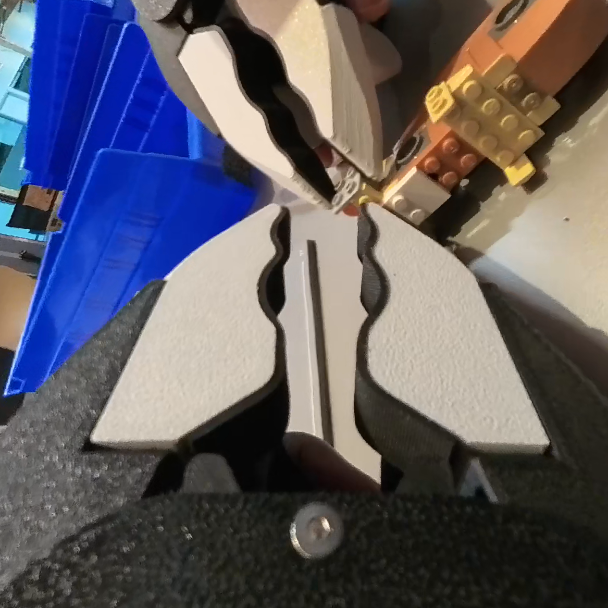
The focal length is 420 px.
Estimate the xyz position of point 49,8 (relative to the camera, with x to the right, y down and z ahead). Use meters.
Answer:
(-0.306, -0.357, 0.471)

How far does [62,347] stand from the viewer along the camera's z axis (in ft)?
1.194

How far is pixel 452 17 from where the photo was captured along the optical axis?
0.165m

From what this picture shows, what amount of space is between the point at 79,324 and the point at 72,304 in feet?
0.095

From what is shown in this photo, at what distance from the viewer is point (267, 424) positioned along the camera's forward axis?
77mm

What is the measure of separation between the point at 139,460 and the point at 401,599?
39 millimetres

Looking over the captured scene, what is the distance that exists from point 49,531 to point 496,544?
5.4cm

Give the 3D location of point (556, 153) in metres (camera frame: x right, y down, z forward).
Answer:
(0.077, -0.047, 0.119)

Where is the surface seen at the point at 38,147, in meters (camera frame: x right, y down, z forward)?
(-0.380, -0.228, 0.592)

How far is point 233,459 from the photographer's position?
7.5 cm

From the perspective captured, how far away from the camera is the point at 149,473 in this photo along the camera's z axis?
6.3 cm

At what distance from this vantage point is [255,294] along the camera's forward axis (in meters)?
0.091

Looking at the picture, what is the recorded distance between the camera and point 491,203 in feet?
0.447

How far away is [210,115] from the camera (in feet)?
0.547

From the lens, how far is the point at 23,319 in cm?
183.0
